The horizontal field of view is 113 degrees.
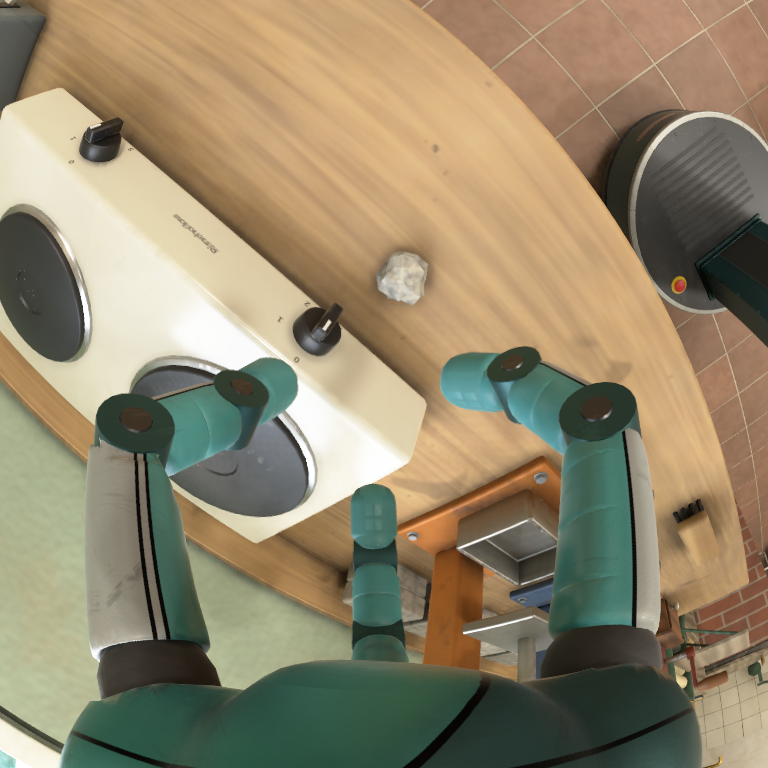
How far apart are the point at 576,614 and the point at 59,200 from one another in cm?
35.2

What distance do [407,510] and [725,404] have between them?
156.9 centimetres

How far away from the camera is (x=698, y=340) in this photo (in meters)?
1.063

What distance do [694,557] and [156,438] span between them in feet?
2.063

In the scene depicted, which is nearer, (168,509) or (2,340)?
(168,509)

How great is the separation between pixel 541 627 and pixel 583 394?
0.314m

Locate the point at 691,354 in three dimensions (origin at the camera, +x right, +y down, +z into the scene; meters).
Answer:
(1.108, -0.106, 1.100)

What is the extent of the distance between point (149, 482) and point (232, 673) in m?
0.504

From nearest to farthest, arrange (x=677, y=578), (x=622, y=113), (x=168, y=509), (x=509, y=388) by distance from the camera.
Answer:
(x=168, y=509)
(x=509, y=388)
(x=677, y=578)
(x=622, y=113)

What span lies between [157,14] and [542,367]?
0.362 m

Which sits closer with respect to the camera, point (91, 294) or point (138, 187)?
point (138, 187)

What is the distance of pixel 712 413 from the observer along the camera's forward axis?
121.8cm

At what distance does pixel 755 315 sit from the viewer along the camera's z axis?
0.528 meters

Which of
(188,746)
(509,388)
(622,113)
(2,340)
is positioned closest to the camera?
(188,746)

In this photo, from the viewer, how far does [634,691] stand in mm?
29

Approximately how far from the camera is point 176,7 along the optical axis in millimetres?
164

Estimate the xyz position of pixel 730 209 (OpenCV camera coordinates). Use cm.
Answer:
(83.6, -42.1, 60.9)

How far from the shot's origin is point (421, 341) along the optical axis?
0.311 m

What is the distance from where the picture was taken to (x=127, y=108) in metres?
0.216

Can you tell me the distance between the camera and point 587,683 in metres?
0.033

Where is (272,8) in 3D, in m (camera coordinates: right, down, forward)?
(-0.076, -0.254, 0.169)

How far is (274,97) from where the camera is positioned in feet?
0.693

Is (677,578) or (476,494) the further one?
(677,578)
